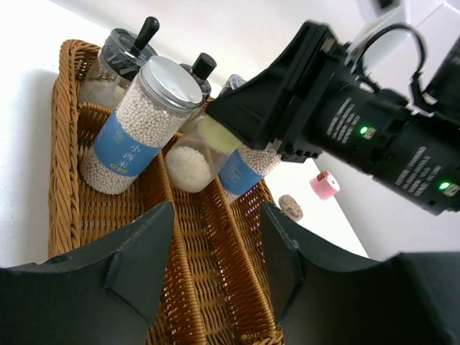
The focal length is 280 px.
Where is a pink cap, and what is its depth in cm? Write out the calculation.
Location: (325, 186)
Endpoints: (317, 176), (332, 195)
Apparent span = sqrt((332 - 317)**2 + (195 - 176)**2) = 24 px
Actual span ~ 4.5 cm
Distance = focal length * actual span / apparent span = 280 * 4.5 / 24 = 52.5 cm
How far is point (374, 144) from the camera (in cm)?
18.9
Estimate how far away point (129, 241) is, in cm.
8.9
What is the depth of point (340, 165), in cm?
86.8
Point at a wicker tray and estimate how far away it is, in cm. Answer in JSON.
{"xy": [214, 302], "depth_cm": 31.5}
